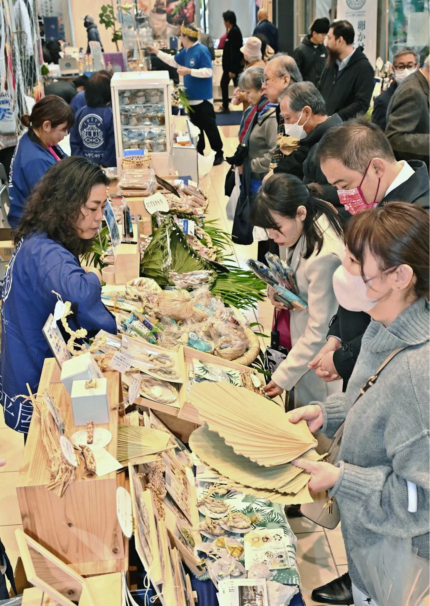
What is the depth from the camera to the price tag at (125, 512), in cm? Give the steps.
Edge pixels: (122, 487), (126, 537)
Real span parallel to the image plane ≈ 12.6 cm
Span in the image = sqrt((126 - 122)^2 + (537 - 487)^2) = 50 px
Focal length ≈ 600 px
Distance = focal length * real span / span in the image = 600 * 12.6 / 50 = 151.2 cm
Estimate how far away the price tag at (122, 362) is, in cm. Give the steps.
Edge pixels: (112, 356), (131, 367)
Real span parallel to the image plane ≈ 6.9 cm
Span in the image = sqrt((131 - 112)^2 + (367 - 356)^2) = 22 px
Distance = focal length * real span / span in the image = 600 * 6.9 / 22 = 188.2 cm
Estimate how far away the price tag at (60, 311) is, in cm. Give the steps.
Edge pixels: (61, 300), (56, 321)
Real span parallel to the image plane ≈ 7.2 cm
Span in the image = sqrt((61 - 56)^2 + (321 - 300)^2) = 22 px
Distance = focal length * real span / span in the image = 600 * 7.2 / 22 = 196.4 cm
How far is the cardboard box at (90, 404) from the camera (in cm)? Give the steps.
Edge pixels: (95, 379), (95, 424)
Real span parallel to the image plane ≈ 12.7 cm
Span in the image = 424 - 379 = 45 px
Distance = focal length * real span / span in the image = 600 * 12.7 / 45 = 169.3 cm
